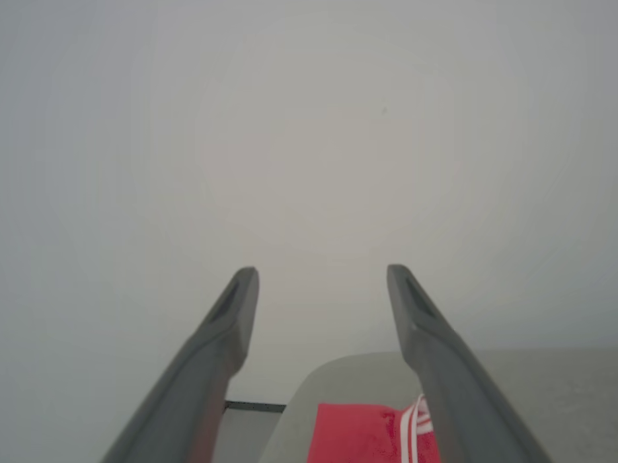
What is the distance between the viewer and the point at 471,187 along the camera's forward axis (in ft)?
1.716

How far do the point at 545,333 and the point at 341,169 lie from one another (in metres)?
0.475

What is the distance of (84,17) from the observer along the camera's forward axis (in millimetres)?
612

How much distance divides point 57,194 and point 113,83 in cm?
27.4

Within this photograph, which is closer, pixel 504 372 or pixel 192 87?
pixel 504 372

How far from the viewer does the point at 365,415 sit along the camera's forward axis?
11.59 inches

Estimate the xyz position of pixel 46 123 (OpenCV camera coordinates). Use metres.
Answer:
(-0.569, -0.235, 0.725)

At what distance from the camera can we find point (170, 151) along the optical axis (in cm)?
65.9

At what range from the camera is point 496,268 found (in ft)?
1.796

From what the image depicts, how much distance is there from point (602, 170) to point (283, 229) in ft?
1.741

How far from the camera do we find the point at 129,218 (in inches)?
28.05

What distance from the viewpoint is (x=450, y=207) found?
0.543 m

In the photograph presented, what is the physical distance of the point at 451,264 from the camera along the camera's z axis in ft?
1.869

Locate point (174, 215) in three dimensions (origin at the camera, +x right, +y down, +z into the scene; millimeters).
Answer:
(-282, -33, 702)

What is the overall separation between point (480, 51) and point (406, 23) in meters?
0.116

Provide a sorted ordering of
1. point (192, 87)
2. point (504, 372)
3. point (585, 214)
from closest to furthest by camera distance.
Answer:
point (504, 372) → point (585, 214) → point (192, 87)

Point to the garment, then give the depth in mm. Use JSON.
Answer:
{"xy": [360, 435], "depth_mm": 277}
